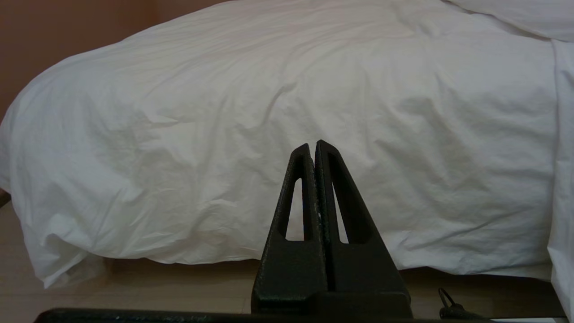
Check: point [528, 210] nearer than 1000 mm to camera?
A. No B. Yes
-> B.
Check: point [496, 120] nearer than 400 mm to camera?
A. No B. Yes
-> A.
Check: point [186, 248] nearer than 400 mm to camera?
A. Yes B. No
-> B.
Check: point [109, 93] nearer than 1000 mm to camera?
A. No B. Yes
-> B.
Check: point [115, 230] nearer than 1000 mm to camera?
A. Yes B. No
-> A.
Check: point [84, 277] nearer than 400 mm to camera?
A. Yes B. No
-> B.
